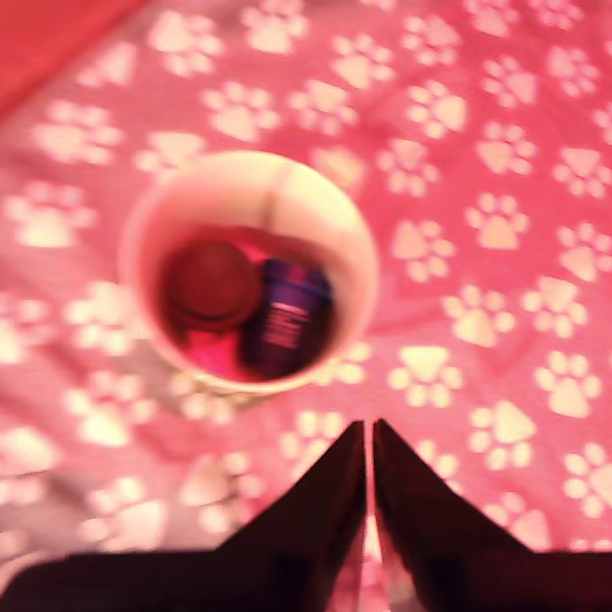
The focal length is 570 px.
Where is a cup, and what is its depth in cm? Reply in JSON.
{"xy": [228, 194], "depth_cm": 20.9}
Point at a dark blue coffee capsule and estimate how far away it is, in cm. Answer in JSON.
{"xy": [284, 334], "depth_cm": 22.8}
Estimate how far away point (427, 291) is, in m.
0.28
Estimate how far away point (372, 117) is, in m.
0.30
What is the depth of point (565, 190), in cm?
31.1
